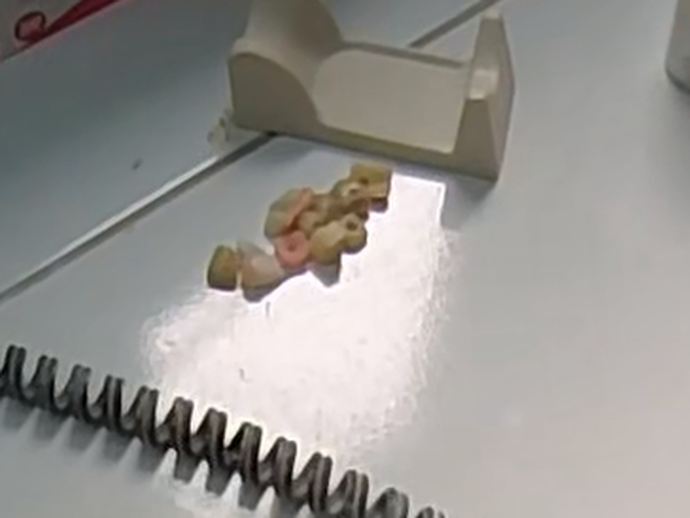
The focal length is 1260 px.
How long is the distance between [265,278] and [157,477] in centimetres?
7.2

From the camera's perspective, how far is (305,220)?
39.3cm

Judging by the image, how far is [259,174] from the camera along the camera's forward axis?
413mm

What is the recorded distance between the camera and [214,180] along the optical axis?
41.3 centimetres

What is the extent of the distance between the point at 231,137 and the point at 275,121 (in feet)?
0.05

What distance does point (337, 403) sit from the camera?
1.191 feet

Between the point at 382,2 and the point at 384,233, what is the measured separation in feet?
0.37

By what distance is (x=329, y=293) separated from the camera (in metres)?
0.39

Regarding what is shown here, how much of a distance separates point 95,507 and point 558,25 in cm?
23.8

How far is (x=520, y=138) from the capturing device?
1.399 ft

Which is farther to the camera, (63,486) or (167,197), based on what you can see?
(167,197)

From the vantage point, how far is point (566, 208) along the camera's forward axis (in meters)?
0.42

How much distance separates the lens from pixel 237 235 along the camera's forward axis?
0.40m

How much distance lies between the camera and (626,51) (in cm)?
45.5

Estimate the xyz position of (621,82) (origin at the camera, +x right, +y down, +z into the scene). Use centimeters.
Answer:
(9.5, -6.1, 44.6)

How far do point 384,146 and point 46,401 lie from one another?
14.2cm

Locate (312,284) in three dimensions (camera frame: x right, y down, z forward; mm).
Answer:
(-10, 8, 388)

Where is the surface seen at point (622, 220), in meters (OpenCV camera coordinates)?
(0.089, -0.013, 0.418)

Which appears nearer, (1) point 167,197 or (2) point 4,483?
(2) point 4,483

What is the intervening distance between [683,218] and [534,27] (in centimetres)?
8.7
